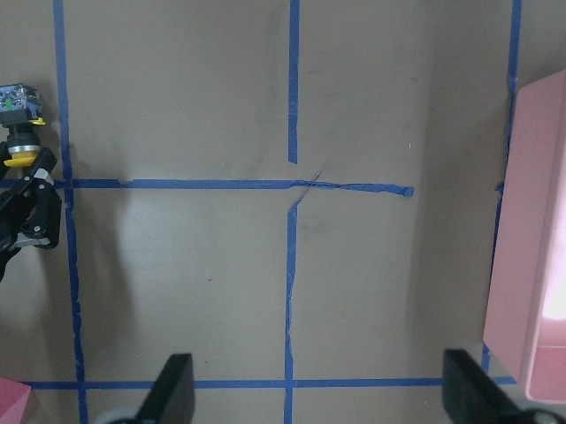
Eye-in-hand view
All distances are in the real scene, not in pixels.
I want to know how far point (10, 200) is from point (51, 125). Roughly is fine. 11 cm
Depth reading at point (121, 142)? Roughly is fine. 44 cm
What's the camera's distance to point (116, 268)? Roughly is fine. 46 cm
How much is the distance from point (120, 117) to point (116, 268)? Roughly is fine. 16 cm
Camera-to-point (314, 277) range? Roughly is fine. 47 cm
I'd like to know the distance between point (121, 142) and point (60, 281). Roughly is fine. 17 cm
